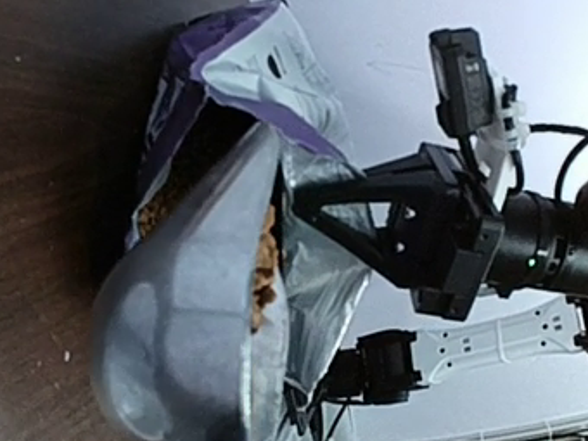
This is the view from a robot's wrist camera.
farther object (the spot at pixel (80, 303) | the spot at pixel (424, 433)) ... the spot at pixel (424, 433)
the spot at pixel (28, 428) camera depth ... 242mm
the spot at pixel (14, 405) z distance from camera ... 236mm
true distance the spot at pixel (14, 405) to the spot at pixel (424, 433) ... 814mm
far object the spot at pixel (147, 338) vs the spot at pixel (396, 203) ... the spot at pixel (396, 203)
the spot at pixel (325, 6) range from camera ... 862mm
